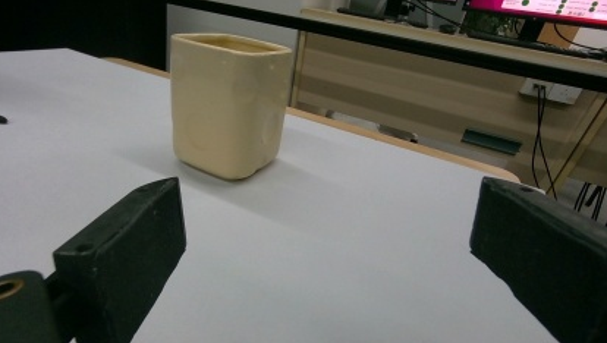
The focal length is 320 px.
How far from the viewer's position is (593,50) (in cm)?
125.8

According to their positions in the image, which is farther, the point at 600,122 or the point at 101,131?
the point at 600,122

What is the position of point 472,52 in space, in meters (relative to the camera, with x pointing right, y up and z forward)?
(0.507, 0.359, 0.952)

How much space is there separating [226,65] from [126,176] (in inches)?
4.93

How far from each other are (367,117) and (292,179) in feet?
4.074

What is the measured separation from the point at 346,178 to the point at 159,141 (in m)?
0.195

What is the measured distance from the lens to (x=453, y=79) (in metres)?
1.259

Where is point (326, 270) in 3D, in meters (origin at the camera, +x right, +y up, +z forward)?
(0.014, -0.063, 0.202)

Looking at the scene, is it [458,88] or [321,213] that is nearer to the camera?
[321,213]

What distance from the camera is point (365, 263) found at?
0.214 metres

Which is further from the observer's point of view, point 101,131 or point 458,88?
point 458,88

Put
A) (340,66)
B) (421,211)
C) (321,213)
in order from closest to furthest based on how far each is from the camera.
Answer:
(321,213), (421,211), (340,66)

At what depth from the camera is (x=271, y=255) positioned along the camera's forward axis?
206 millimetres

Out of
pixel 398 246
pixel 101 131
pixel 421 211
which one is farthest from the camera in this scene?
pixel 101 131

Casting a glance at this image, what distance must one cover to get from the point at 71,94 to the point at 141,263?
0.441m

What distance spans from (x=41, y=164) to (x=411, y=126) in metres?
1.357

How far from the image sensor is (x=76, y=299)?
57 millimetres

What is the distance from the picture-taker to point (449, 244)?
246 mm

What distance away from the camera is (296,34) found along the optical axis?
1.428m

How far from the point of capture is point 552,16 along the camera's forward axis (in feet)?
4.277

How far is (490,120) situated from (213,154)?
4.273ft

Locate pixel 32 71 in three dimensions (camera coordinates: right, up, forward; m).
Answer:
(-0.396, 0.147, 0.458)

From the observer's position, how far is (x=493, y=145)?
1.294 m
